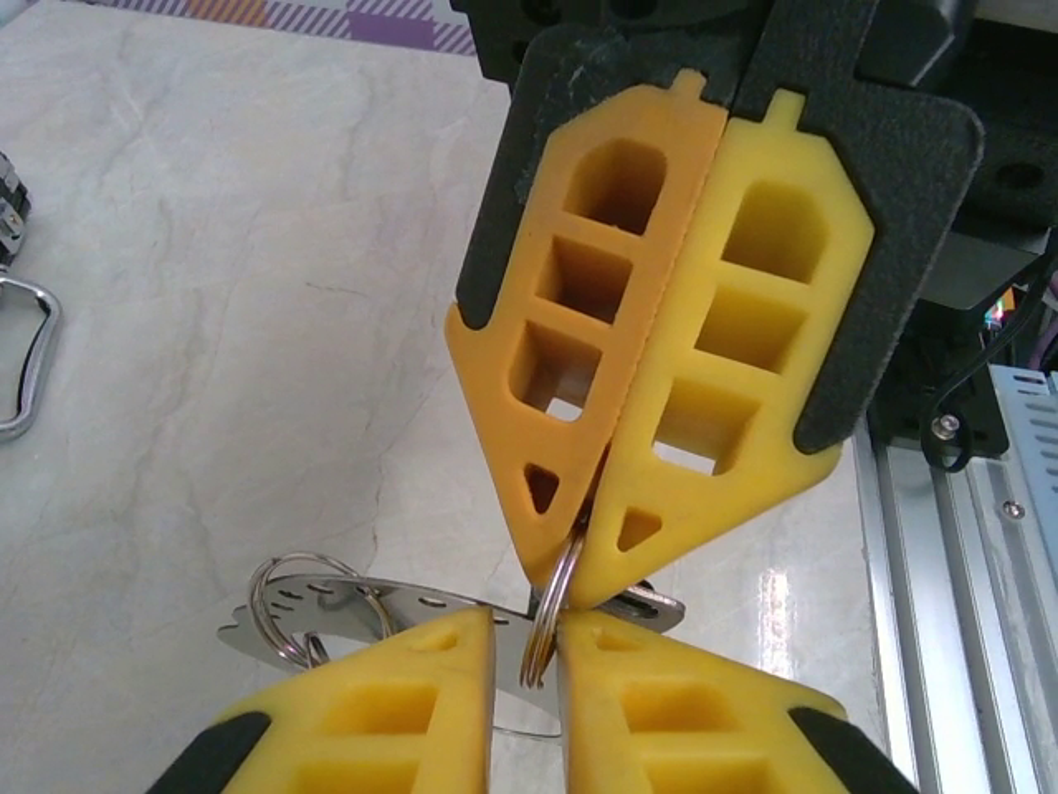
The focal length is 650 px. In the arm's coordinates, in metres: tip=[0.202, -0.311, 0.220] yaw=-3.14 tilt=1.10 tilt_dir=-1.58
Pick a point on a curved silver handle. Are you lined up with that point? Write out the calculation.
Curved silver handle: at (38, 359)
Going straight down, the gripper lands at: (525, 645)
Gap right in the picture ≈ -0.264 m
Gap up in the picture ≈ 0.205 m
Picture right, in the arm's axes = (cos(yaw), sin(yaw)) = (cos(-3.14), sin(-3.14)) = (-1.000, -0.002)
Picture up, in the arm's axes = (-sin(yaw), cos(yaw)) = (0.002, -1.000)
Move = gap right × picture right + gap up × picture up = -0.264 × (-1.000, -0.002) + 0.205 × (0.002, -1.000) = (0.264, -0.204) m
Target = tip + move = (0.202, -0.311) + (0.264, -0.204) = (0.466, -0.515) m
Length of the move = √(0.264² + (-0.204)²) = 0.334 m
Lined up (within 0.02 m)? 0.334 ≥ 0.02, so no
